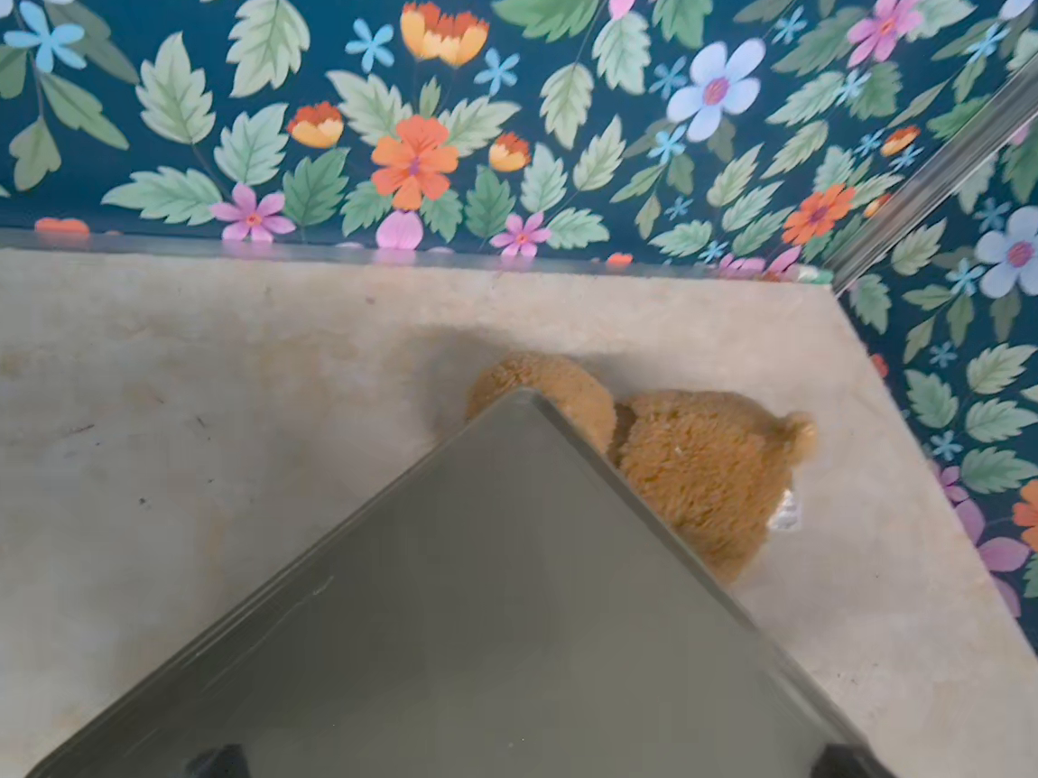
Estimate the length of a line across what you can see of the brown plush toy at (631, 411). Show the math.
True size ≈ 18.5 cm
Endpoints: (541, 354), (777, 506)
Size in pixels = √((777 − 541)² + (506 − 354)²) = 281 px
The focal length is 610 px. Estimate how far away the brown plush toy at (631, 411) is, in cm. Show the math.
Depth = focal length × true size / size in pixels = 610 × 18.5 / 281 = 40.2 cm
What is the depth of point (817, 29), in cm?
52.1
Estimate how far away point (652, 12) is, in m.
0.47
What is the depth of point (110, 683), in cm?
33.0
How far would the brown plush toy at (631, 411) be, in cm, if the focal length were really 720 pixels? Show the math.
Depth = focal length × true size / size in pixels = 720 × 18.5 / 281 = 47.4 cm
